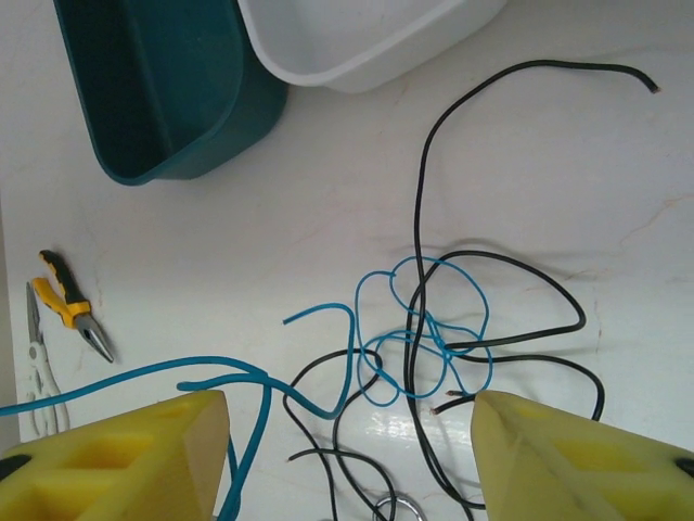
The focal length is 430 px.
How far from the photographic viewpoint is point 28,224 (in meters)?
0.51

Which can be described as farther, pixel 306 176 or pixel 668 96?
pixel 306 176

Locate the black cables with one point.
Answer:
(422, 185)

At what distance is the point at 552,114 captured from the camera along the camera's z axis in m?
0.24

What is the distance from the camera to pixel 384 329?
0.30m

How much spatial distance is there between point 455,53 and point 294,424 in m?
0.29

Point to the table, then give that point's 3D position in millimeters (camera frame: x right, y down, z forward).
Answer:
[271, 206], at (-58, -42, 336)

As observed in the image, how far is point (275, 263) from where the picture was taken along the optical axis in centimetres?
33.8

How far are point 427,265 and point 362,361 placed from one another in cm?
8.5

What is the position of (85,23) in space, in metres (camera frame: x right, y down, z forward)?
(-0.220, -0.201, 0.358)

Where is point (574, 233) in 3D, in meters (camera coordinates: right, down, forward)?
(0.129, -0.015, 0.237)

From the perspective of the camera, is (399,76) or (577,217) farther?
(399,76)

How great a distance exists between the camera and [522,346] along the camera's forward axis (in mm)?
254

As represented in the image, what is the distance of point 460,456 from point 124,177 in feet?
1.03

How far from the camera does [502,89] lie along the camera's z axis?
0.820ft

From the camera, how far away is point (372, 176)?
0.29m

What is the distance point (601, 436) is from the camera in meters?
0.07

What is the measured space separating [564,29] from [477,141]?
73 millimetres

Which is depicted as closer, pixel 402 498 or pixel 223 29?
pixel 402 498
